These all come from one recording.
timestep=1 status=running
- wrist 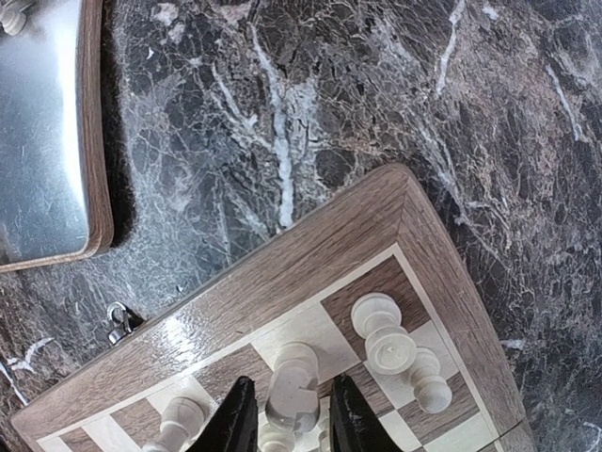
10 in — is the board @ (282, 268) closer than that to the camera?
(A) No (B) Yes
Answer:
B
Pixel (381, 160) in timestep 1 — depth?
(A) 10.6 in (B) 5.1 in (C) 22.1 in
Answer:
B
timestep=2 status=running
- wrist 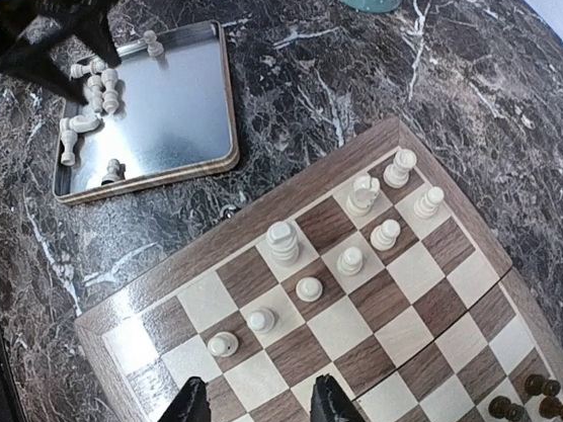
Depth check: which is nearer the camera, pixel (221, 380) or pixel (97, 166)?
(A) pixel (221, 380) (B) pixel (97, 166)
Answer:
A
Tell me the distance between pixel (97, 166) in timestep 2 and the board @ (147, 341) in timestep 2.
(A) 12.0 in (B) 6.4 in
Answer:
B
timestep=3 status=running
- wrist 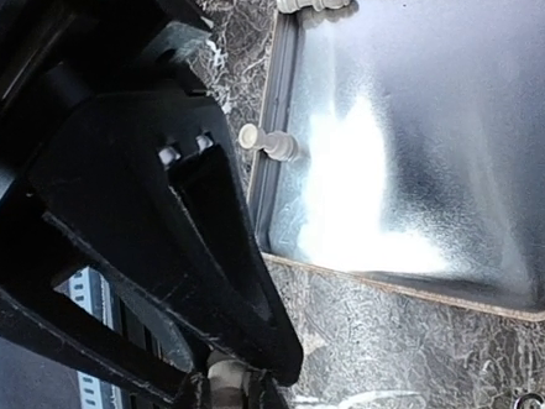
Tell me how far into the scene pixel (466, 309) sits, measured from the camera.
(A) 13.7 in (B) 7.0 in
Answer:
B
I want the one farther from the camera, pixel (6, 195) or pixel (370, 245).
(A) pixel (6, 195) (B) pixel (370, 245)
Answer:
B
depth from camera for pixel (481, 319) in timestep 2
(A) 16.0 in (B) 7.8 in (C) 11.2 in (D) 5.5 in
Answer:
B
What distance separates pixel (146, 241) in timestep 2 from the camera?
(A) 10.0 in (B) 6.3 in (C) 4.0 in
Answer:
A
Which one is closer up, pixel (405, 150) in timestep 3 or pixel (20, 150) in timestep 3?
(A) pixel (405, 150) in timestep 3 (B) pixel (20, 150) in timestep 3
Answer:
B
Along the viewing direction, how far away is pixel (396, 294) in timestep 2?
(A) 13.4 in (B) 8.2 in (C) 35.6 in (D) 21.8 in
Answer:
B
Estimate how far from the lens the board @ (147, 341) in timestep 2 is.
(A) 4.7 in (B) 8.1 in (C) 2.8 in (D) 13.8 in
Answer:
B
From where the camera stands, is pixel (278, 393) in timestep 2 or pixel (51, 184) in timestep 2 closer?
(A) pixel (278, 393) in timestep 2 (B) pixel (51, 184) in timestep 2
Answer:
A
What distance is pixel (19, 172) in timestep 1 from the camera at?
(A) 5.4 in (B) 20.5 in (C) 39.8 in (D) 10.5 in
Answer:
A
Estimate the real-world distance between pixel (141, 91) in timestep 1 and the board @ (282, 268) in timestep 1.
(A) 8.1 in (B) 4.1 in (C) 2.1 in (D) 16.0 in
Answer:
B
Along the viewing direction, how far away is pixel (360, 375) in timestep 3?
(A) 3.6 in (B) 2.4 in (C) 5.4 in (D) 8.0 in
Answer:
D
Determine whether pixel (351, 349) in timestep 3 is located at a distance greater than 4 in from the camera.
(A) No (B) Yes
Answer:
B
